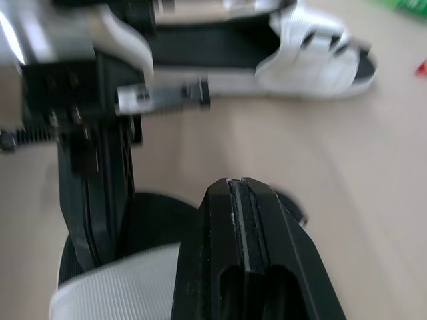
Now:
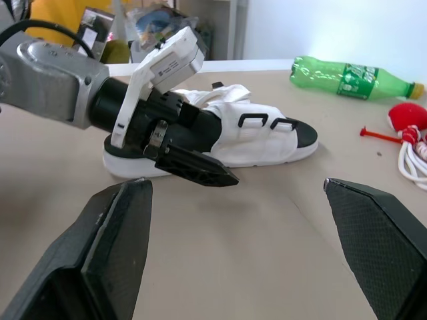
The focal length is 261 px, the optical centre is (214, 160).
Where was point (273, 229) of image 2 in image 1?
[317, 182]
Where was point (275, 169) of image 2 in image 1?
[320, 105]
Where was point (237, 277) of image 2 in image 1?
hidden
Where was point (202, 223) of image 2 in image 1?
[238, 166]
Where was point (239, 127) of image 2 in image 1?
[299, 47]
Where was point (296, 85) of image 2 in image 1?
out of view
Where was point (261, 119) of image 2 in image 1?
[330, 40]
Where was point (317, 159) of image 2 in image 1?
[368, 98]
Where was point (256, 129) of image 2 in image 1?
[318, 53]
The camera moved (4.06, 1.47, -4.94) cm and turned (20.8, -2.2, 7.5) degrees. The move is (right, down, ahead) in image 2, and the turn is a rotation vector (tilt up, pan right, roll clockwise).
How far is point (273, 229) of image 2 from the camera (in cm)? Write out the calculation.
Same point in image 1: (317, 182)
Lens distortion: small
With the camera's turn undone = (317, 182) rotated by (-20.8, 2.2, -7.5) degrees = (348, 269)
Disparity in x = 348 - 273 = 75 px
Pixels from centre = 348 - 214 = 134 px
Depth = (focal length * move right - pixels from centre * move ahead) / disparity = (261 * 4.06 - 134 * (-4.94)) / 75 = (1059.66 - (-661.96)) / 75 = 1721.62 / 75 = 23.0 cm
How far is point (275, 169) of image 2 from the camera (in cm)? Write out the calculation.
Same point in image 1: (320, 105)
Lens distortion: small
With the camera's turn undone = (320, 105) rotated by (-20.8, 2.2, -7.5) degrees = (328, 186)
Disparity in x = 328 - 275 = 53 px
Pixels from centre = 328 - 214 = 114 px
Depth = (focal length * move right - pixels from centre * move ahead) / disparity = (261 * 4.06 - 114 * (-4.94)) / 53 = (1059.66 - (-563.16)) / 53 = 1622.82 / 53 = 30.6 cm
